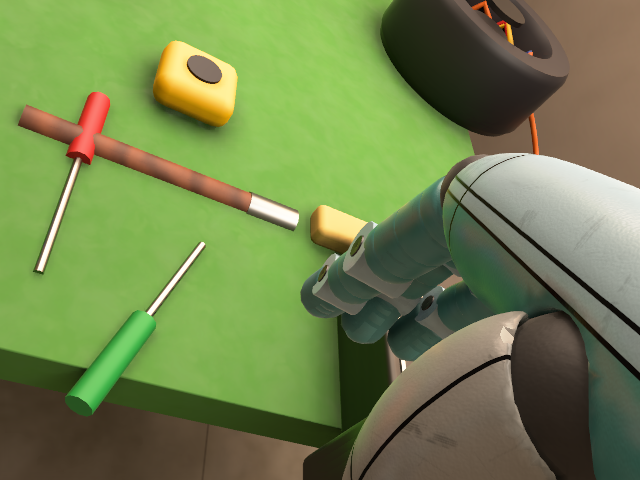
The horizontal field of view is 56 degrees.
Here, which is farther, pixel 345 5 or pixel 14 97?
pixel 345 5

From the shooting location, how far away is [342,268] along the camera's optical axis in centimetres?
20.3

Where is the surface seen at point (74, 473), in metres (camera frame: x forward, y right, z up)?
(1.211, -0.489, -0.465)

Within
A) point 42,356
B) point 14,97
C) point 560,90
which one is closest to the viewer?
point 42,356

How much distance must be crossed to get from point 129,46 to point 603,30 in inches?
71.18

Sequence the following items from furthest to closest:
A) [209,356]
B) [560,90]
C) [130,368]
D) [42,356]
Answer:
[560,90] > [209,356] > [130,368] > [42,356]

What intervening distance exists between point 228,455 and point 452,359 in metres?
1.419

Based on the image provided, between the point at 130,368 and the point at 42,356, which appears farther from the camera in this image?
the point at 130,368

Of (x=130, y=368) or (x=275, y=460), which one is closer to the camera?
(x=130, y=368)

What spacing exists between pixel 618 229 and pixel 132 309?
582 mm

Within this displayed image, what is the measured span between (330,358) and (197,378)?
174 millimetres

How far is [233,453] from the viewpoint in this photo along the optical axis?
1.416 meters

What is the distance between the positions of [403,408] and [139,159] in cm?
68.2

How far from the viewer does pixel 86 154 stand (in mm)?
684

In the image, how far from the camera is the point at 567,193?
0.103m

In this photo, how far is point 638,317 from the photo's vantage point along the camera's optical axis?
0.243ft

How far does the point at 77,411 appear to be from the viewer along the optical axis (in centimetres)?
54.0

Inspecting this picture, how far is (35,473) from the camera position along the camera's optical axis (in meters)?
1.175

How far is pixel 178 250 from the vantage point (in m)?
0.691

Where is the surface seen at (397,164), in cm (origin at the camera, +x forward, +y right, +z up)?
(105.4, 13.4, 13.1)

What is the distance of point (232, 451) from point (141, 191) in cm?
89.4

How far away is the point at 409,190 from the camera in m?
1.027

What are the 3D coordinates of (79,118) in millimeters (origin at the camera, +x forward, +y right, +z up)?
(725, -287, 145)
